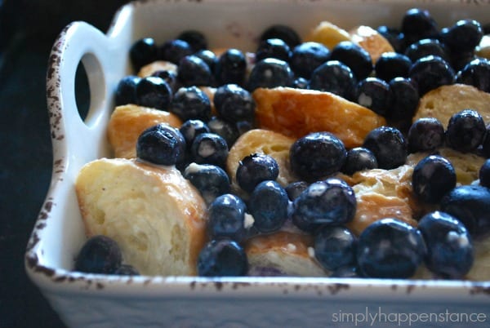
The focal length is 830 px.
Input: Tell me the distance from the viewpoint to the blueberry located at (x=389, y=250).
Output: approx. 20.0 cm
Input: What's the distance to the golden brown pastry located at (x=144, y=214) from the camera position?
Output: approx. 22.4 cm
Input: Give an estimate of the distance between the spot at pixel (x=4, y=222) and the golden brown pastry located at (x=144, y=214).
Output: approx. 7.1 cm
